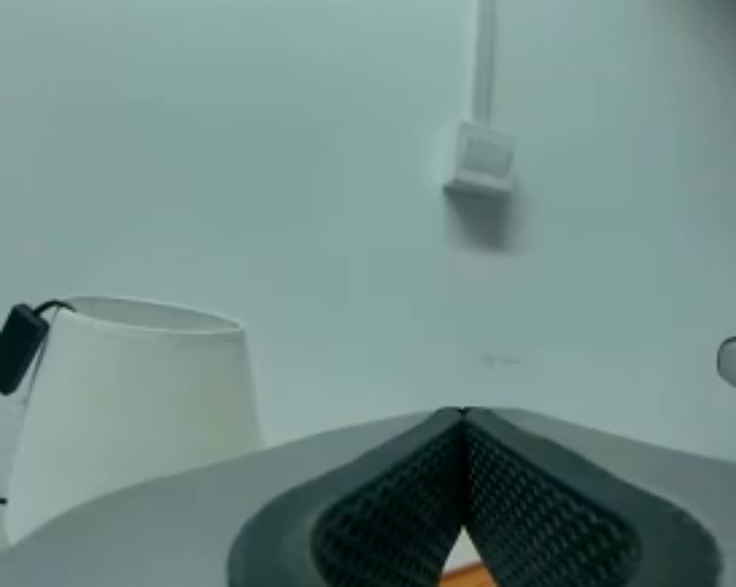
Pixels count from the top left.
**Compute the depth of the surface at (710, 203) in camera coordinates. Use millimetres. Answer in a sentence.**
From where the picture was taken, the surface at (710, 203) is about 629 millimetres away.

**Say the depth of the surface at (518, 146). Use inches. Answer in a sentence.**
From where the picture was taken, the surface at (518, 146) is about 20.9 inches away.

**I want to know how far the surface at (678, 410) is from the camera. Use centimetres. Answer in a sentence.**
Relative to the camera, the surface at (678, 410) sits at a depth of 62.3 centimetres.

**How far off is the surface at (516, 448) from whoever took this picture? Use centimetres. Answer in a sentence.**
The range from the camera to the surface at (516, 448) is 8.8 centimetres.

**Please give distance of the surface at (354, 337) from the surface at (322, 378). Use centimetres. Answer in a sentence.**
Measured in 3D, the distance from the surface at (354, 337) to the surface at (322, 378) is 6.0 centimetres.

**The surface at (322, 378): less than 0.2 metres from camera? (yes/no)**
No

